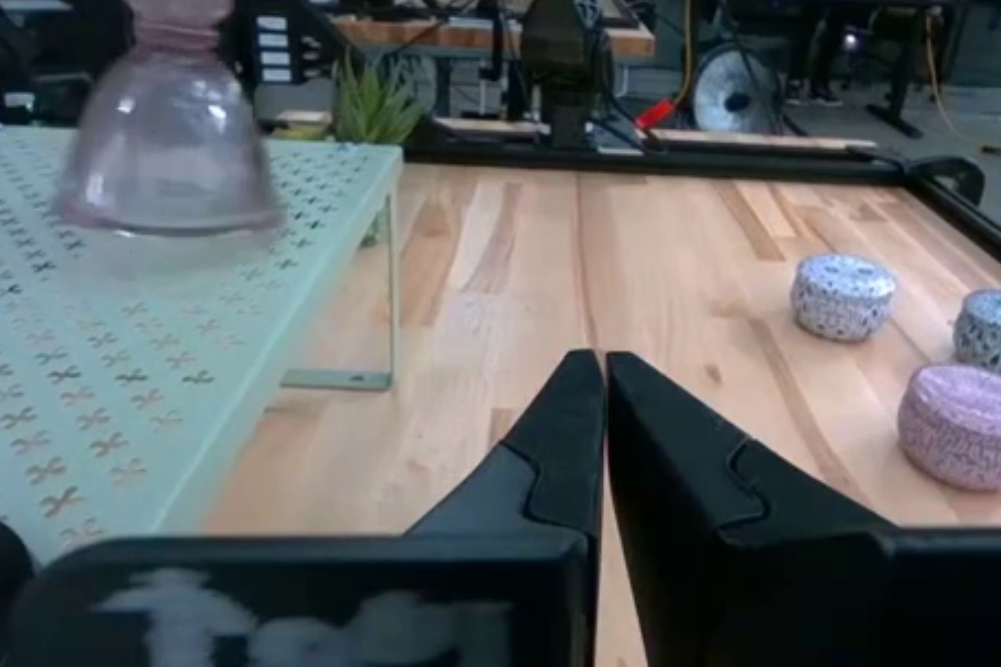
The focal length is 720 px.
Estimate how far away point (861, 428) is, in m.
0.38
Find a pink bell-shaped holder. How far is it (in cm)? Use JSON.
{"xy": [167, 176], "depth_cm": 22.6}
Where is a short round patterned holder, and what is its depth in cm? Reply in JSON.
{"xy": [841, 292], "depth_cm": 45.0}
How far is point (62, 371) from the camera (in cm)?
16.9
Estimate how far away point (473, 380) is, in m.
0.41
